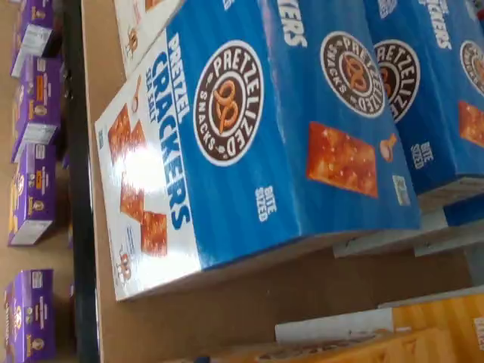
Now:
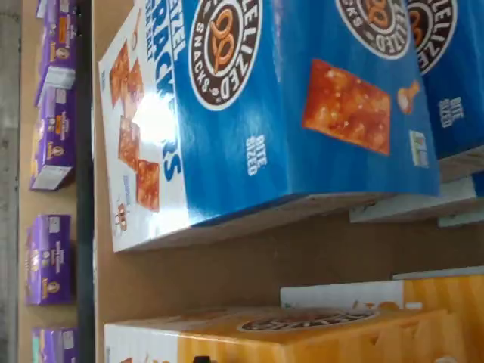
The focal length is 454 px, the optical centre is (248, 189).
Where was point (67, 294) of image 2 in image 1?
[52, 350]
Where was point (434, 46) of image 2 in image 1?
[402, 99]
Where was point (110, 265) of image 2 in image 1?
[112, 314]
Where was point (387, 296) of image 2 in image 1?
[378, 323]
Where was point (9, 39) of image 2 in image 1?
out of view
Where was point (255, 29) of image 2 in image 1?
[257, 98]
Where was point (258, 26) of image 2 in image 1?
[260, 96]
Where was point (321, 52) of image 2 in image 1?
[315, 115]
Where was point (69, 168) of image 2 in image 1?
[50, 222]
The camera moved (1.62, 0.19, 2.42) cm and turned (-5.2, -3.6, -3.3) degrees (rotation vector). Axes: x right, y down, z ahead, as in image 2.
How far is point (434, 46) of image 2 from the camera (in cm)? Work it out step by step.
Same point in image 1: (402, 99)
Lens distortion: small
Without the rotation = (402, 99) rotated by (5.2, 3.6, 3.3) degrees = (445, 63)
Parallax in y = 63 - 46 = 17 px
Pixels from centre = 63 - 189 = -126 px
Depth = (focal length × move down - pixels from centre × move ahead) / parallax = (454 × 0.19 - (-126) × 2.42) / 17 = (86.26 - (-304.92)) / 17 = 391.18 / 17 = 23.0 cm
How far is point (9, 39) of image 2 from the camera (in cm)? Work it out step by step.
Same point in image 1: out of view, so can't triangulate
Estimated depth ≈ 101.6 cm
